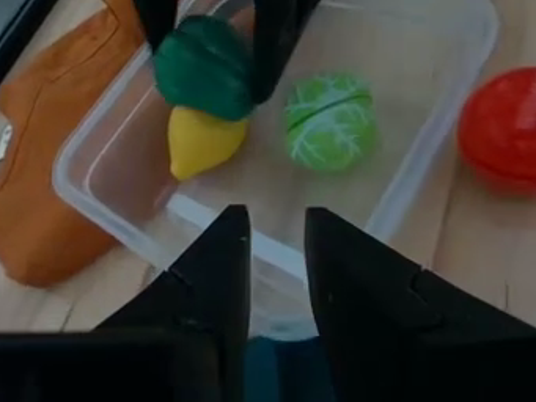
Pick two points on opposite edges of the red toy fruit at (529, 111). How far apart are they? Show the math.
Actual size ≈ 5.3 cm
Endpoints: (529, 68), (529, 192)
Size in the image = 192 − 68 = 124 px
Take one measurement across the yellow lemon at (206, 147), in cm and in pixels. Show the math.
Actual size ≈ 3.7 cm
Endpoints: (168, 141), (235, 153)
Size in the image = √((235 − 168)² + (153 − 141)²) = 68 px
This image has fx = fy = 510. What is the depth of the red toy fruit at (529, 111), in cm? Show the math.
Depth = focal length × actual size ÷ size in the image = 510 × 5.3 ÷ 124 = 21.8 cm
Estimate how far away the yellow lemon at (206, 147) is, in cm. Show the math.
Depth = focal length × actual size ÷ size in the image = 510 × 3.7 ÷ 68 = 27.8 cm
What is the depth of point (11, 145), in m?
0.381
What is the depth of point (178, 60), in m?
0.246
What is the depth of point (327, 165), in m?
0.248
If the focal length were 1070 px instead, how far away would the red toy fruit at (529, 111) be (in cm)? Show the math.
Depth = focal length × actual size ÷ size in the image = 1070 × 5.3 ÷ 124 = 45.7 cm
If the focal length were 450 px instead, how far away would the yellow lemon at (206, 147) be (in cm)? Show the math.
Depth = focal length × actual size ÷ size in the image = 450 × 3.7 ÷ 68 = 24.5 cm
